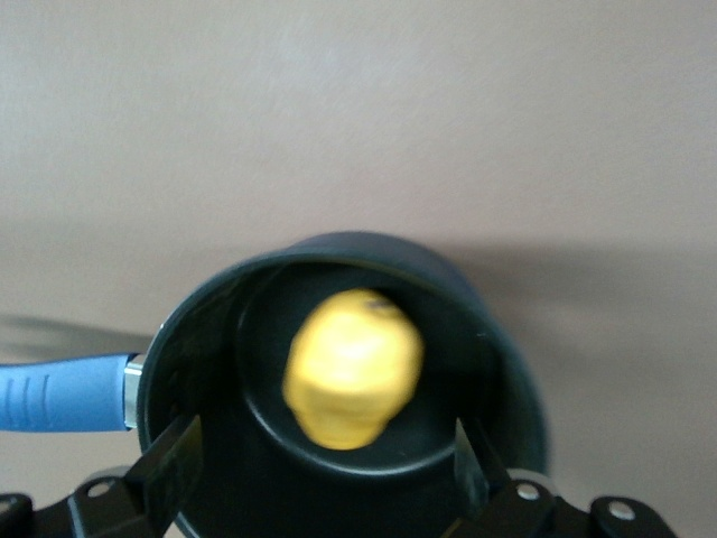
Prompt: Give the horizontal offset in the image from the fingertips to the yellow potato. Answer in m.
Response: right 0.008

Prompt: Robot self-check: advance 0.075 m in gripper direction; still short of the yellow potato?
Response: No.

